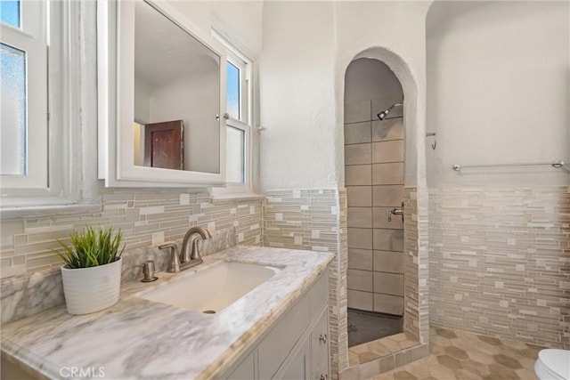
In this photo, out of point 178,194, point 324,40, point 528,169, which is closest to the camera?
point 178,194

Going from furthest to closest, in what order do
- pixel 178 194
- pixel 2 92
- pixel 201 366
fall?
pixel 178 194 > pixel 2 92 > pixel 201 366

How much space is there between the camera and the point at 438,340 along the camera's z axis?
195cm

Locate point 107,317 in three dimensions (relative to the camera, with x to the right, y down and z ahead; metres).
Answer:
(-0.44, 0.32, 0.65)

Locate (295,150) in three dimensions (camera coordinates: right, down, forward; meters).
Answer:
(0.07, -0.25, 1.67)

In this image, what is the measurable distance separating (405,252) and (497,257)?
727 millimetres

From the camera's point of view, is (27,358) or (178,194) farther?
(178,194)

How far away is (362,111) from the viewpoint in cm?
245

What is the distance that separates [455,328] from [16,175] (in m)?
2.73

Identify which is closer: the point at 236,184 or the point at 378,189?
the point at 236,184

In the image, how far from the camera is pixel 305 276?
0.93 meters

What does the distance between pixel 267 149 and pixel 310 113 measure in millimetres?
374

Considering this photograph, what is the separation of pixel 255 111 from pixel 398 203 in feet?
4.87

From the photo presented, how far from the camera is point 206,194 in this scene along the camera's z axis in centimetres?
129

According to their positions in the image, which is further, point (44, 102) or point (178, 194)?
point (178, 194)

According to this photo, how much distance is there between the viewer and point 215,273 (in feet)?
3.66

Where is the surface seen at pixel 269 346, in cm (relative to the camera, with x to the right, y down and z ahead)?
(-4, 42, 70)

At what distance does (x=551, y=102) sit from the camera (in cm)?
186

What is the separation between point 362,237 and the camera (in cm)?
246

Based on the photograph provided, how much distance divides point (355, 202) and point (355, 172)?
29cm

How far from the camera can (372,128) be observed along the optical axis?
2.40m

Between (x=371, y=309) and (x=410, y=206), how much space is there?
1.15 m

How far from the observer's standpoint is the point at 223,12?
1.43m
